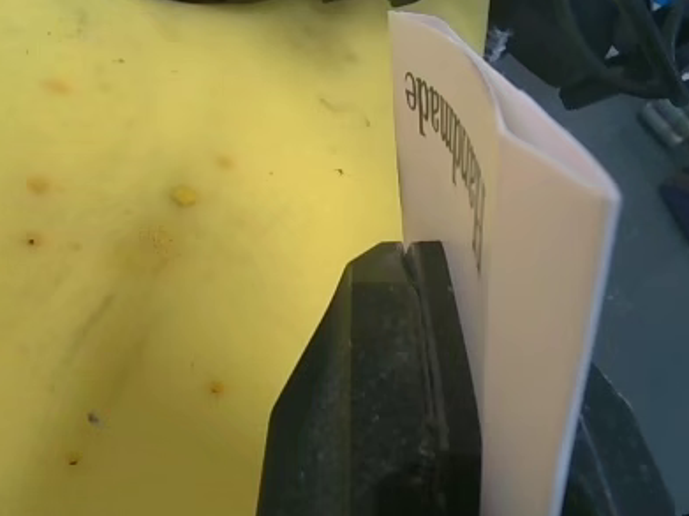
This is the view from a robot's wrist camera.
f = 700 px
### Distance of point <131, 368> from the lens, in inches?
about 5.9 in

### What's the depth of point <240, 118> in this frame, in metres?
about 0.205 m

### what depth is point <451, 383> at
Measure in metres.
about 0.065 m

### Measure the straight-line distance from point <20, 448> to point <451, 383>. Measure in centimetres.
about 10.1 cm

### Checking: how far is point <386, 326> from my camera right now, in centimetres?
about 7.1 cm

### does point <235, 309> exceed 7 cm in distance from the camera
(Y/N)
Y

